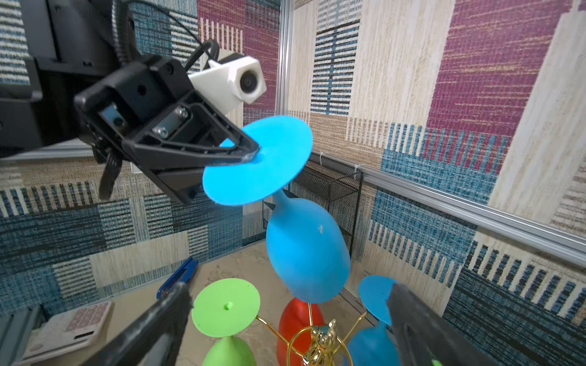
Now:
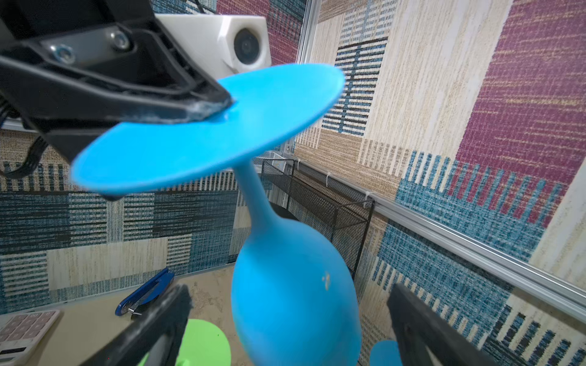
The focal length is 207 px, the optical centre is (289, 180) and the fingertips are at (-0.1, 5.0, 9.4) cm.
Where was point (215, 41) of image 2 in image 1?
[226, 84]
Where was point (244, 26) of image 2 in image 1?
[246, 70]
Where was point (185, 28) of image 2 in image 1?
[205, 82]
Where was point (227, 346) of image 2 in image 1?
[256, 291]
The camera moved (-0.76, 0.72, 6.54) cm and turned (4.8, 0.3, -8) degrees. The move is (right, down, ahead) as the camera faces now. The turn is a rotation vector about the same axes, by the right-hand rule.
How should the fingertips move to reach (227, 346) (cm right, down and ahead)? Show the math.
Same point in image 1: (256, 291)
Lens distortion: small
Without the rotation = (256, 291) rotated by (-4.8, -0.3, 8) degrees = (236, 308)
Disparity in y = 308 - 346 = -38 px
Pixels from centre = 308 - 180 = 128 px
Depth = (focal length * move down - pixels from centre * move ahead) / disparity = (207 * 0.72 - 128 * 6.54) / (-38) = (149.04 - 837.12) / (-38) = -688.08 / (-38) = 18.1 cm
Right of the camera ~ -5.4 cm
Down from the camera ~ 13.6 cm
Offset = (right, down, depth) - fingertips = (-5.4, 13.6, 18.1) - (-0.1, 5.0, 9.4) = (-5.3, 8.6, 8.7) cm
Between the fingers? no
